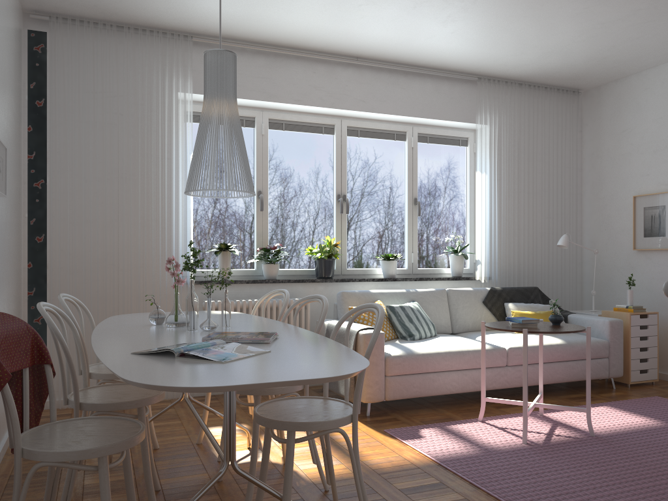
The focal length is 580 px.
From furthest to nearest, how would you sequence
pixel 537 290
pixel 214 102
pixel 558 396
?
pixel 537 290 > pixel 558 396 > pixel 214 102

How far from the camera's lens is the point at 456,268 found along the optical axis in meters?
5.69

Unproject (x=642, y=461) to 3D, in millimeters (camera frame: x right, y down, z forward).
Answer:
(1662, 1084, 3119)

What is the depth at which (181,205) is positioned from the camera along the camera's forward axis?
15.0 feet

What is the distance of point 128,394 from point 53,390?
17.9 inches

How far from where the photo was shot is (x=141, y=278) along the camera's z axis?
4446 mm

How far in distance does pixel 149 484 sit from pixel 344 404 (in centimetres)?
89

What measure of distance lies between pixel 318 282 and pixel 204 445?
1.96 metres

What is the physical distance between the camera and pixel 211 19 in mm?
4350

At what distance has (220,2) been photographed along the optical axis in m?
2.41

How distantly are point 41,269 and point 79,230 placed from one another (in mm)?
395

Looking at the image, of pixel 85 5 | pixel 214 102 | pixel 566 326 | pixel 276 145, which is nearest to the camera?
pixel 214 102

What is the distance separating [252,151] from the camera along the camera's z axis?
5.12m

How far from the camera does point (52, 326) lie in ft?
7.55

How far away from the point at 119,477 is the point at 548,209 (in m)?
4.75

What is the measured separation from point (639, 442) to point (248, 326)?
244 centimetres

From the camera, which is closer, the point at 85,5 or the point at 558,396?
the point at 85,5

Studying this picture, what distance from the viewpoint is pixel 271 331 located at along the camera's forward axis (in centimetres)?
266

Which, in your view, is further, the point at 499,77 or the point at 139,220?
the point at 499,77

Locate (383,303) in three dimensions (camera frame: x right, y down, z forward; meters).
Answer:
(0.42, 0.36, 4.91)

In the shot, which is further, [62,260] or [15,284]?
[62,260]

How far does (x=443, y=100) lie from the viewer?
557 centimetres

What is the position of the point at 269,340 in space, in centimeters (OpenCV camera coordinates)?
(-25, 31, 225)
